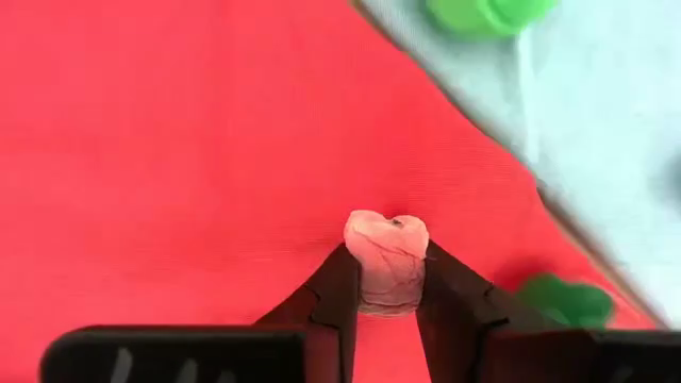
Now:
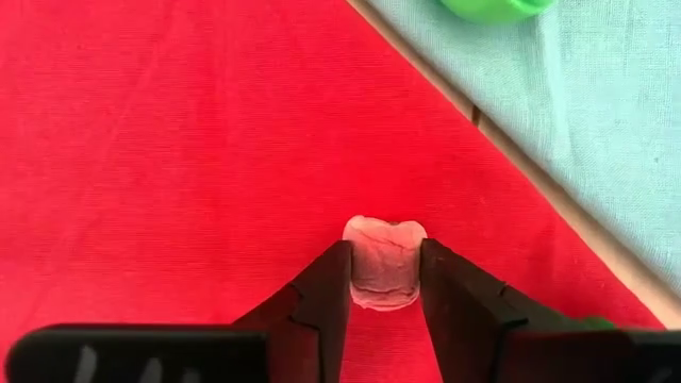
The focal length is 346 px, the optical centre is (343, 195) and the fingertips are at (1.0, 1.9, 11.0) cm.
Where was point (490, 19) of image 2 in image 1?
[474, 37]
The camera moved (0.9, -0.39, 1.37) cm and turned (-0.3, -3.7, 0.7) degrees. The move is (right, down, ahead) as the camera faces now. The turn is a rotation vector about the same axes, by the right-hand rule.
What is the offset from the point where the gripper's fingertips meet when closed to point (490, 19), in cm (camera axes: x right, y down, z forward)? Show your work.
Match in image 1: (474, 37)
Lens distortion: small
With the camera's turn undone = (474, 37) rotated by (0.3, 3.7, -0.7) degrees = (499, 29)
Shift in y = 29 - 19 = 10 px
Pixels from centre = 29 - 195 = -166 px
Depth = (focal length * move down - pixels from centre * move ahead) / shift = (346 * (-0.39) - (-166) * 1.37) / 10 = (-134.94 - (-227.42)) / 10 = 92.48 / 10 = 9.2 cm
Right of the camera = (x - centre x) * depth / focal length = (490 - 343) * 9.2 / 346 = 3.9 cm
Down from the camera = (y - centre y) * depth / focal length = (19 - 195) * 9.2 / 346 = -4.7 cm
From the fingertips = (right, down, depth) - fingertips = (3.9, -4.7, 9.2) - (1.0, 1.9, 11.0) = (2.9, -6.6, -1.8) cm
Is that point where the fingertips would close? no
